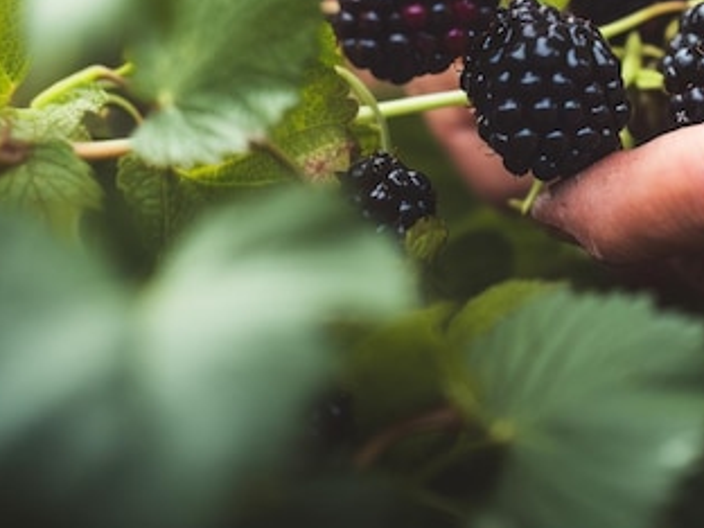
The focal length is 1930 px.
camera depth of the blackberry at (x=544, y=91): 23 cm
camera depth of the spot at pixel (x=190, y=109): 20 cm
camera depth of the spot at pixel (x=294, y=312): 17 cm
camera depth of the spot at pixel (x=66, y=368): 17 cm
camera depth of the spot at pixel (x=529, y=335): 19 cm
